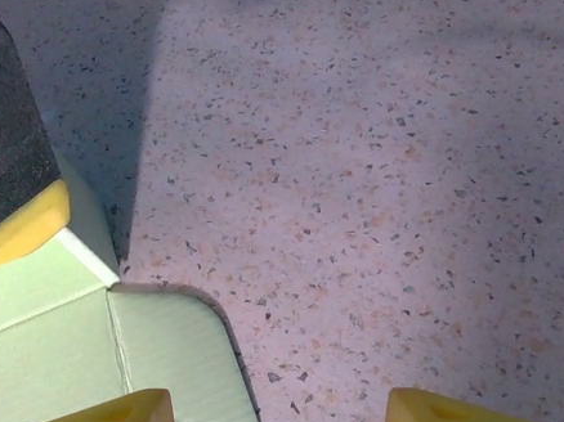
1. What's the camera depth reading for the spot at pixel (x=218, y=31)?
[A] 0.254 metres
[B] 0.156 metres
[A] 0.254 metres
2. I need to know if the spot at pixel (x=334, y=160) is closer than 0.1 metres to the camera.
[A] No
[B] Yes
[A] No
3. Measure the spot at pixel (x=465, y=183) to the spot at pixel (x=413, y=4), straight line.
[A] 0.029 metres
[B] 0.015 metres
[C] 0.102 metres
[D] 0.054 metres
[C] 0.102 metres
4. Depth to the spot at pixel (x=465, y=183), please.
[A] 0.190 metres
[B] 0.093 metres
[A] 0.190 metres
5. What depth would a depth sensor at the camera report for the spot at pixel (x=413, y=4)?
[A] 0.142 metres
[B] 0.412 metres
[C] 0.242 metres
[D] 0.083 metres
[C] 0.242 metres
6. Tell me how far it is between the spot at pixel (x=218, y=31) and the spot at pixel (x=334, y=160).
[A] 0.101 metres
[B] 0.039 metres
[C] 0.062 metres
[A] 0.101 metres
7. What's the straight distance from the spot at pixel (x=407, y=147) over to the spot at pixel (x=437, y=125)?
0.016 metres.
